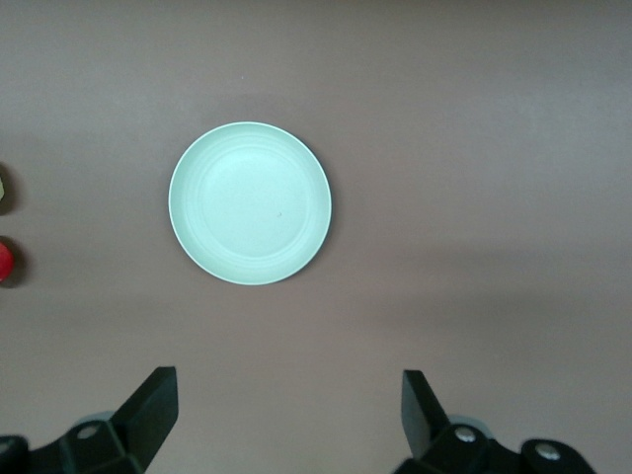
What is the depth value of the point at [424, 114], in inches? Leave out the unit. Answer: 20.8
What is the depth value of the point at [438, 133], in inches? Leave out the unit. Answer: 21.0
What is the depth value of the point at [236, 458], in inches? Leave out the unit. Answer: 24.4
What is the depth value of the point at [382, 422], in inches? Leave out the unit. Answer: 23.8
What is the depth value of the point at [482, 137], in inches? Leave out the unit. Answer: 21.0
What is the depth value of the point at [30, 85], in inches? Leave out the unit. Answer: 21.0
